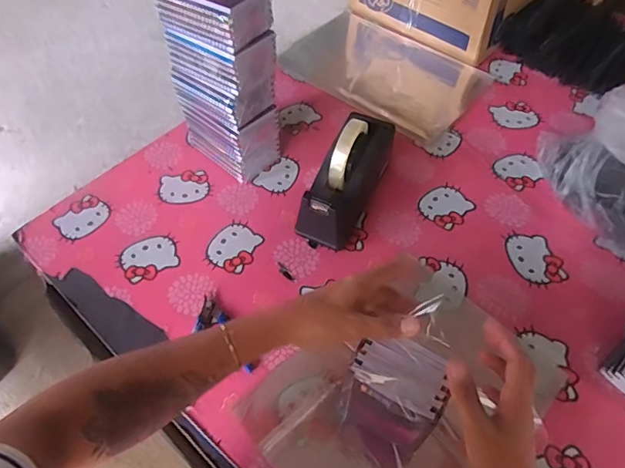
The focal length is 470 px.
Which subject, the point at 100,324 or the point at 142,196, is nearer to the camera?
the point at 100,324

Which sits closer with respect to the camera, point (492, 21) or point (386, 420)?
point (386, 420)

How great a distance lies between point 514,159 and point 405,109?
0.220 metres

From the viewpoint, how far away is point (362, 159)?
68.9 centimetres

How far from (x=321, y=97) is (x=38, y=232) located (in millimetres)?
554

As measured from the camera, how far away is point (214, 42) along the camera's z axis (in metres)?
0.600

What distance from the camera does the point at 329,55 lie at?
1.112 m

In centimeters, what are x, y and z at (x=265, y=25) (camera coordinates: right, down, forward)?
(-6.4, -28.5, 62.8)

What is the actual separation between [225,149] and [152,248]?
18.8 centimetres

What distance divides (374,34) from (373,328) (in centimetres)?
88.1

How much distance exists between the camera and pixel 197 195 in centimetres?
76.6

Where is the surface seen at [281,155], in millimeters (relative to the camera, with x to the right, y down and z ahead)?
(-55, -138, 814)

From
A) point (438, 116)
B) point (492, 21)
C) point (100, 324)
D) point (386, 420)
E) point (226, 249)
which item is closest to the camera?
point (386, 420)

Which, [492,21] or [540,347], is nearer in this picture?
[540,347]

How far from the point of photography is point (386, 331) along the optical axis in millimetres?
433

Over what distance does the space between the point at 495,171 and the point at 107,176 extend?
2.156 ft

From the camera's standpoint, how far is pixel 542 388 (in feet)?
1.929

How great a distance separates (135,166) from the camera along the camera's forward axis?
79.4 centimetres

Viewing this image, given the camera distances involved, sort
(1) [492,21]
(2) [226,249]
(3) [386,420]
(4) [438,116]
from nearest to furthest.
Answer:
(3) [386,420] → (2) [226,249] → (1) [492,21] → (4) [438,116]

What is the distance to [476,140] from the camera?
84.0 centimetres

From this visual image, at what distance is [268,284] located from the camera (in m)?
0.663

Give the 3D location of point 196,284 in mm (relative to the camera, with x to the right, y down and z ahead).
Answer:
(-165, 71, 664)

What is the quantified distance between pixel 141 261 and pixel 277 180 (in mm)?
252
